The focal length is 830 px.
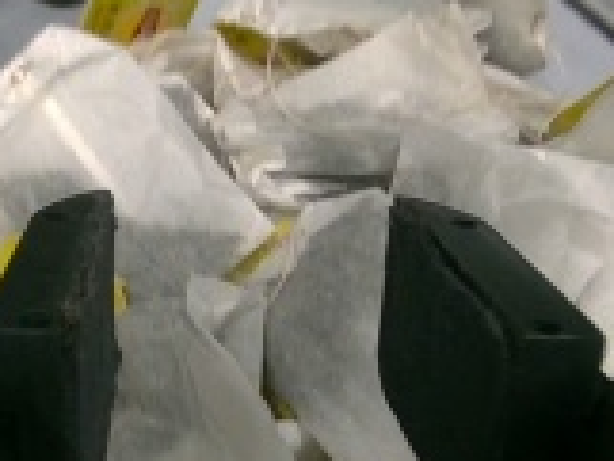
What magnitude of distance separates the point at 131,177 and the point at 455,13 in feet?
0.235

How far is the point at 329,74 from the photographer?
173 mm

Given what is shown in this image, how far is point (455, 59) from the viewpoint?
0.169 m

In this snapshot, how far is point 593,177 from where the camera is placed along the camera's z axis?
0.145 m

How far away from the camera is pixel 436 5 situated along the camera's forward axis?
7.43 inches

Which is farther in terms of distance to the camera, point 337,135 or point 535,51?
point 535,51

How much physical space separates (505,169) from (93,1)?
9.9 cm

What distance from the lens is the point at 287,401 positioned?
138 mm

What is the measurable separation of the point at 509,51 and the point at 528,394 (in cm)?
13.9

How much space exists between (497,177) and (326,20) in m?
0.052

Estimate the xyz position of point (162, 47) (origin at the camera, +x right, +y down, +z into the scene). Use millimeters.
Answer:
(-33, -41, 185)

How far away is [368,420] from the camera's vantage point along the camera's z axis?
131 mm

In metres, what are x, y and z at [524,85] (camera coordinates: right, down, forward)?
(0.044, -0.030, 0.181)

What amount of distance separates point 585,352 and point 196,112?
0.110m

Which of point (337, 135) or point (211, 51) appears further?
point (211, 51)

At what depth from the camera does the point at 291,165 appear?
0.162m

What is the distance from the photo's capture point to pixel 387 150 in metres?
0.162

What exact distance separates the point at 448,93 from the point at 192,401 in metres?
0.081

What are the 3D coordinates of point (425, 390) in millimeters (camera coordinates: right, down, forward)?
(12, 17, 92)

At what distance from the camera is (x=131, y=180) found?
0.505 feet
